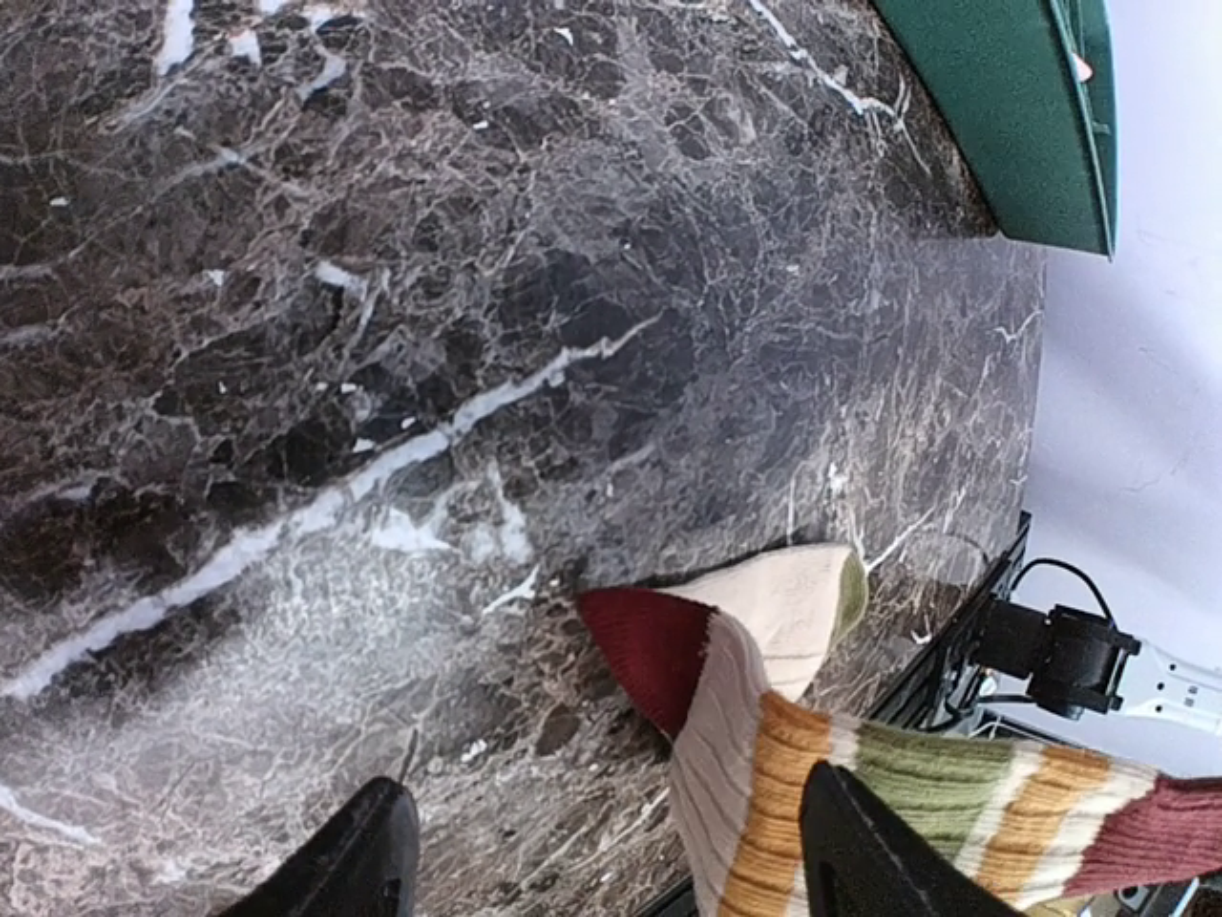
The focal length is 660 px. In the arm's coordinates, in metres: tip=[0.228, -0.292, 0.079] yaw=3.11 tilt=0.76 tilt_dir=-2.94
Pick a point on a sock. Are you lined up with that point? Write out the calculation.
Sock: pixel (799, 600)
Spot straight below the gripper: (397, 638)
Gap right in the image ≈ 0.156 m
Gap up in the image ≈ -0.043 m, after correcting for the viewing angle (in raw pixels, the point is above the landing spot)
Image right, in the arm's axes = (cos(yaw), sin(yaw)) = (cos(3.11), sin(3.11)) = (-1.000, 0.032)
Image up, in the arm's axes = (-sin(yaw), cos(yaw)) = (-0.032, -1.000)
Move = gap right × image right + gap up × image up = 0.156 × (-1.000, 0.032) + (-0.043) × (-0.032, -1.000) = (-0.155, 0.048) m
Goal = tip + move = (0.228, -0.292) + (-0.155, 0.048) = (0.073, -0.244) m
Distance to move = √((-0.155)² + 0.048²) = 0.162 m
Lined up (within 0.02 m)? 0.162 ≥ 0.02, so no
